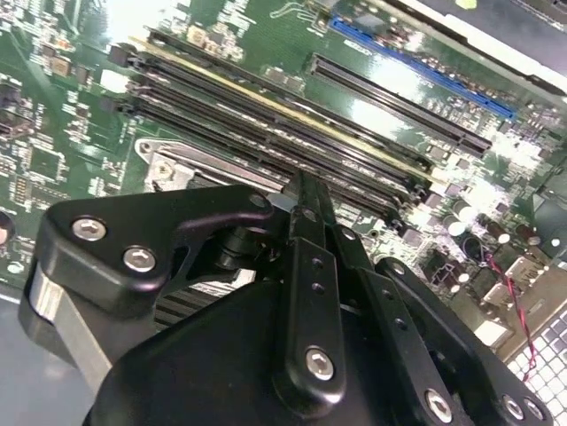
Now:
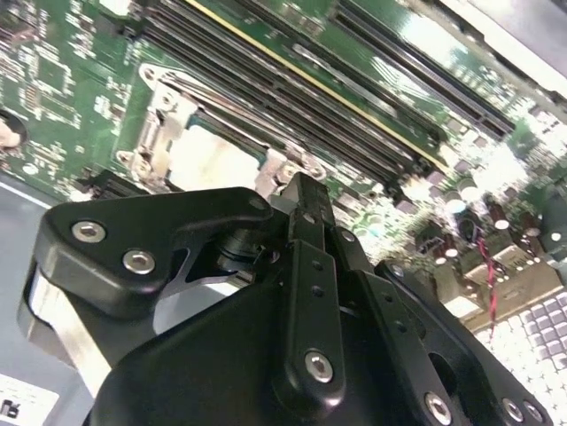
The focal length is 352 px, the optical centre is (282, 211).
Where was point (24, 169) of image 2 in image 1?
[9, 268]
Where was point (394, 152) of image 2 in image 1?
[388, 186]
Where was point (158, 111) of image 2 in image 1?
[154, 182]
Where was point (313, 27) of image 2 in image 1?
[296, 84]
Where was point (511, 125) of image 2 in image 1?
[488, 142]
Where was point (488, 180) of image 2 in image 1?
[479, 200]
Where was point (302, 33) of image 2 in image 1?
[287, 90]
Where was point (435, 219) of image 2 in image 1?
[439, 248]
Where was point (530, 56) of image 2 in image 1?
[507, 48]
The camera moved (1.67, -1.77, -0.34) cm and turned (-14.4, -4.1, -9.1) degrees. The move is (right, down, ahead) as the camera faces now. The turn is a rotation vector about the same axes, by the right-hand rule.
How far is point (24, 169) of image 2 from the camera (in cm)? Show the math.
In image 1: (9, 268)
Lens distortion: small
Without the rotation = (9, 268) rotated by (14.4, 4.1, 9.1) degrees = (47, 139)
Shift in y = 139 − 169 = -30 px
Pixels from centre = 139 − 211 = -72 px
Depth = (focal length × move down − pixels from centre × move ahead) / shift = (352 × (-1.77) − (-72) × (-0.34)) / (-30) = (-623.04 − 24.48) / (-30) = -647.52 / (-30) = 21.6 cm
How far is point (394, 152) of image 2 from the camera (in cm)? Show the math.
In image 1: (388, 186)
Lens distortion: small
Without the rotation = (388, 186) rotated by (14.4, 4.1, 9.1) degrees = (432, 113)
Shift in y = 113 − 152 = -39 px
Pixels from centre = 113 − 211 = -98 px
Depth = (focal length × move down − pixels from centre × move ahead) / shift = (352 × (-1.77) − (-98) × (-0.34)) / (-39) = (-623.04 − 33.32) / (-39) = -656.36 / (-39) = 16.8 cm
